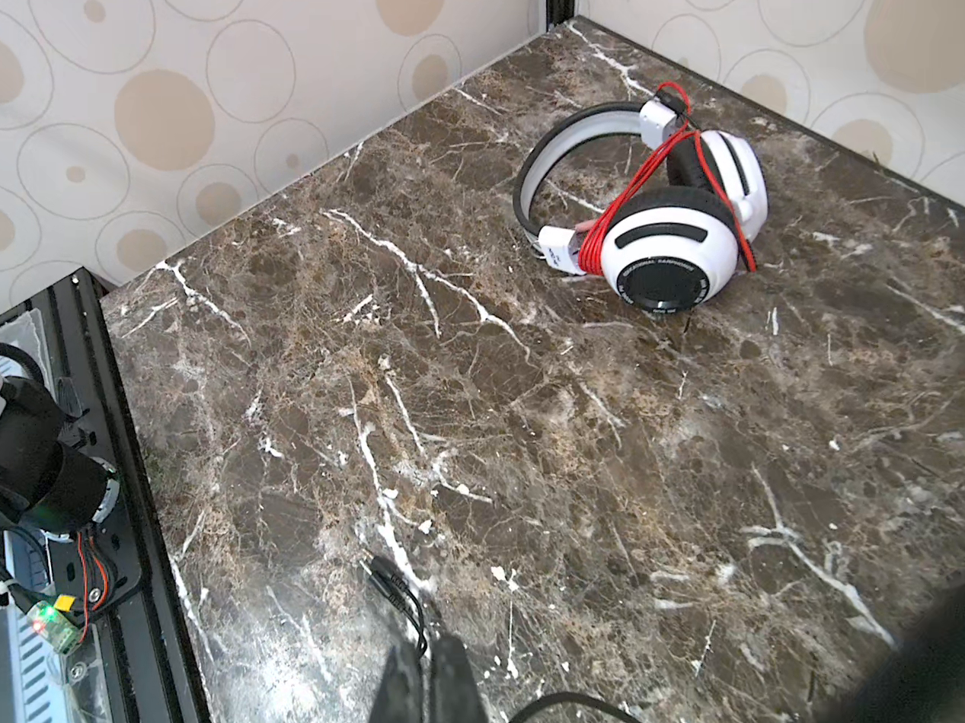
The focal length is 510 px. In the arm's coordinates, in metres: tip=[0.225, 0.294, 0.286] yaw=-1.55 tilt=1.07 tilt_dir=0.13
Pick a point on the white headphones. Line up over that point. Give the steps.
White headphones: at (665, 243)
Where the gripper would land: (508, 716)
Error right in the image: about 0.144 m
Error up in the image: about 0.268 m
Image right, in the arm's axes = (cos(yaw), sin(yaw)) = (cos(-1.55), sin(-1.55)) = (0.021, -1.000)
Image up, in the arm's axes = (-sin(yaw), cos(yaw)) = (1.000, 0.021)
Move = error right * image right + error up * image up = 0.144 * (0.021, -1.000) + 0.268 * (1.000, 0.021) = (0.271, -0.138) m
Goal = tip + move = (0.225, 0.294) + (0.271, -0.138) = (0.496, 0.156) m
Distance to move = sqrt(0.271^2 + (-0.138)^2) = 0.304 m
Lined up to begin with (within 0.02 m)? 0.304 >= 0.02, so no
